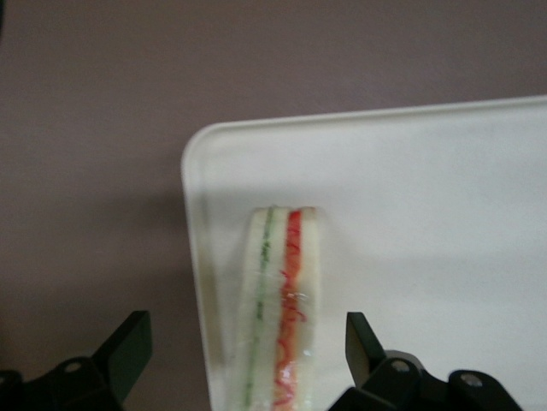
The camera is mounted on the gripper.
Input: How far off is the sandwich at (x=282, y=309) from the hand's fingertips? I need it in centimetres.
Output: 5.2 cm
